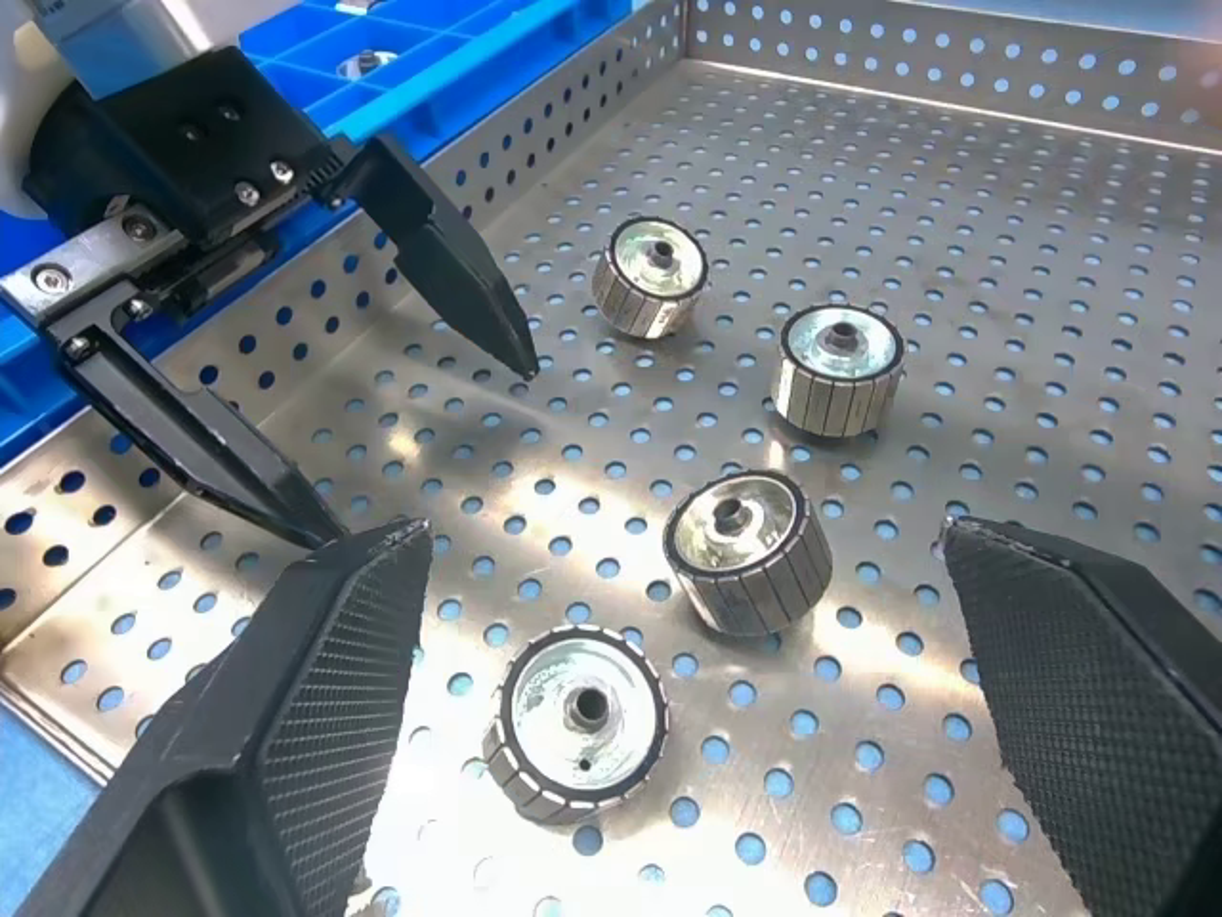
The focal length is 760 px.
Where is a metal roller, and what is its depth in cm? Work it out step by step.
Position in the image: (749, 554)
Edges: (712, 484), (791, 624)
Apparent size = sqrt((791 - 712)^2 + (624 - 484)^2) = 161 px
Actual size ≈ 4.2 cm
Distance = focal length * actual size / apparent size = 760 * 4.2 / 161 = 19.8 cm
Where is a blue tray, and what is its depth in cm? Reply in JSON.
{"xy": [468, 56], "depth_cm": 30.3}
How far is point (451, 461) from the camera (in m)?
0.245
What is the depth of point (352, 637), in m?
0.074
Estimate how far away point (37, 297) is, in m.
0.161
